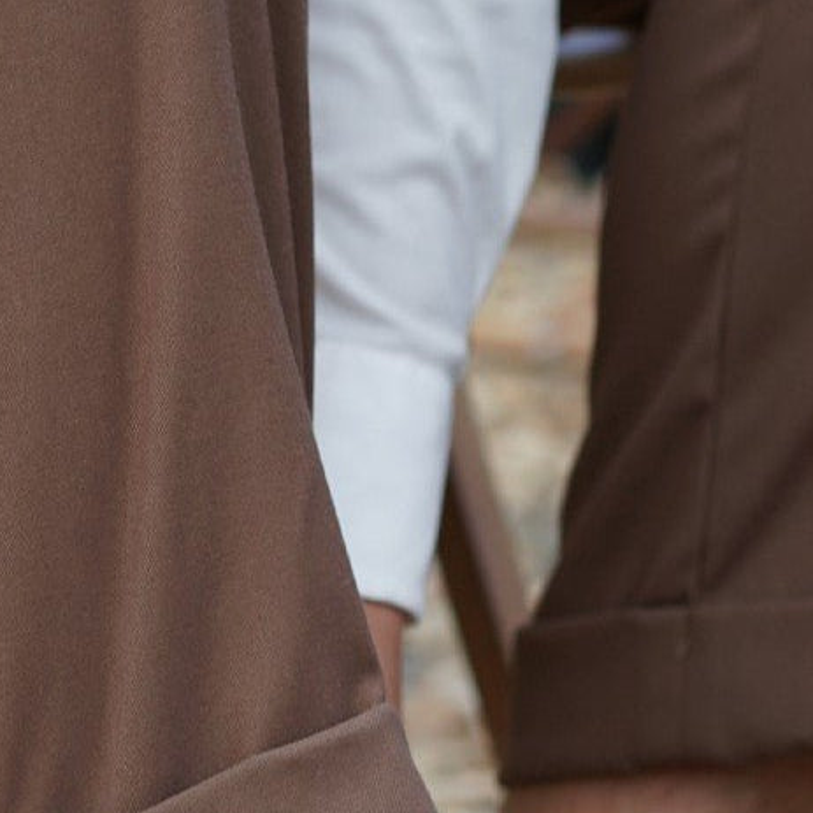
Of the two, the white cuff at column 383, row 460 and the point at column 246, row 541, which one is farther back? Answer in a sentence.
Of the white cuff at column 383, row 460 and the point at column 246, row 541, the more distant from the viewpoint is the white cuff at column 383, row 460.
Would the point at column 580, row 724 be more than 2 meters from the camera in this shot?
Nope.
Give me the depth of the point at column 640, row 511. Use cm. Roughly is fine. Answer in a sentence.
In camera coordinates, the point at column 640, row 511 has a depth of 119 centimeters.
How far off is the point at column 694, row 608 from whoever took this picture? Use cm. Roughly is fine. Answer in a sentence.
From where the picture was taken, the point at column 694, row 608 is about 118 centimeters away.
